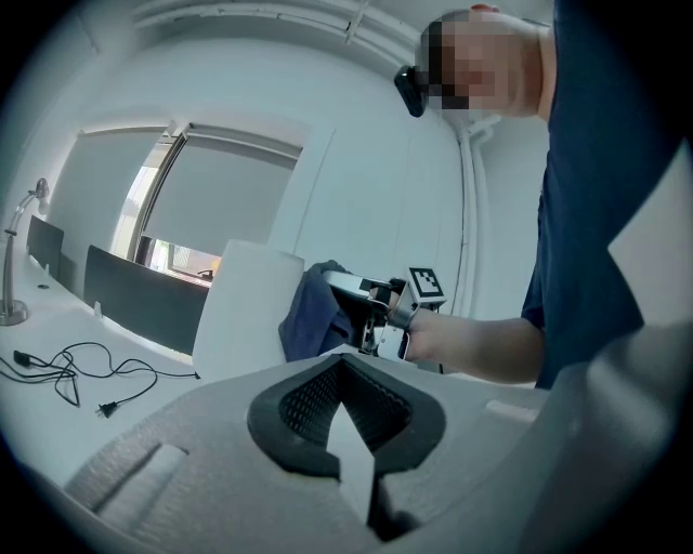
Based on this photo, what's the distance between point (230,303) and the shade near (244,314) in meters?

0.023 m

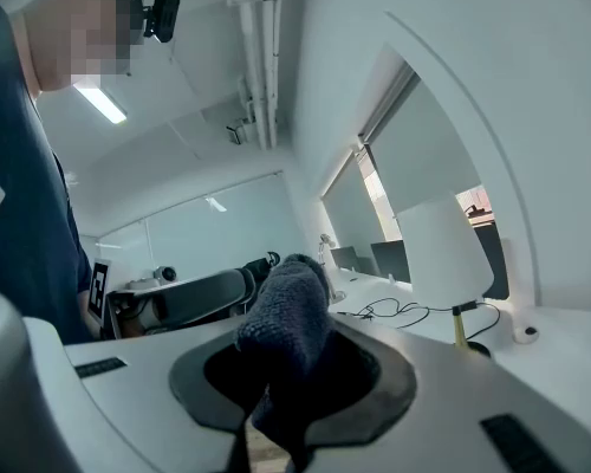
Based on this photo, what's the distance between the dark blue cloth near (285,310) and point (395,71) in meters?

1.125 m

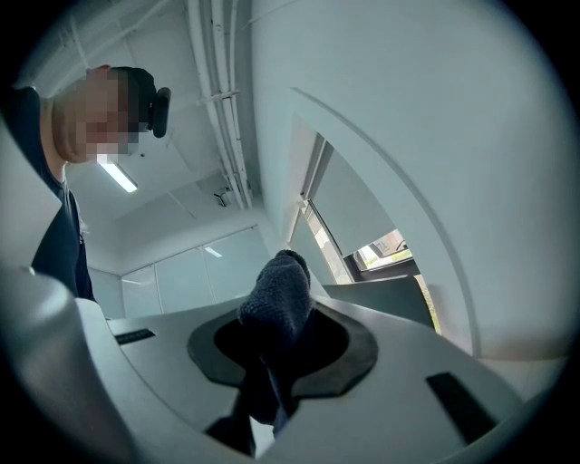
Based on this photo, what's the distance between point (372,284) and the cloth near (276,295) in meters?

0.440 m

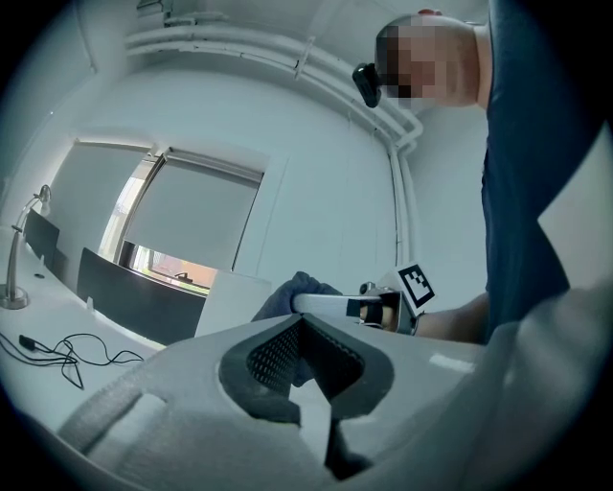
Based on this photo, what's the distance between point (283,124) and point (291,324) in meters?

1.218 m

